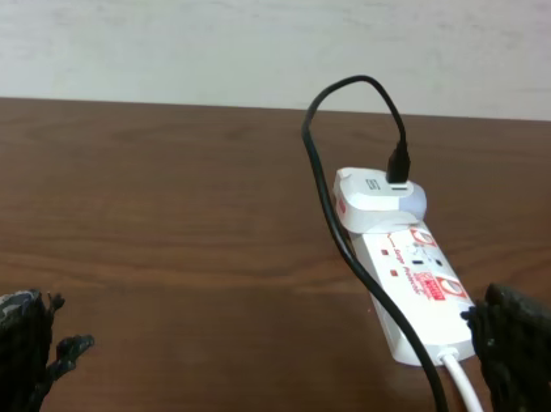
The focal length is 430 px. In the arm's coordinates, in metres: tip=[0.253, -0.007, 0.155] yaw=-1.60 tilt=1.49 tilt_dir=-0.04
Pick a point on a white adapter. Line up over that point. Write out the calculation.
White adapter: pixel (380, 208)
Going straight down, the gripper lands: below the picture
Error right in the picture ≈ 0.102 m
Error up in the picture ≈ 0.212 m
Picture right, in the arm's axes = (cos(yaw), sin(yaw)) = (cos(-1.60), sin(-1.60)) = (-0.029, -1.000)
Picture up, in the arm's axes = (-sin(yaw), cos(yaw)) = (1.000, -0.029)
Move = error right · picture right + error up · picture up = 0.102 · (-0.029, -1.000) + 0.212 · (1.000, -0.029) = (0.209, -0.108) m
Target = tip + move = (0.253, -0.007) + (0.209, -0.108) = (0.462, -0.115) m
Length of the move = √(0.209² + (-0.108)²) = 0.235 m
Lined up before the move (within 0.02 m)? 0.235 ≥ 0.02, so no
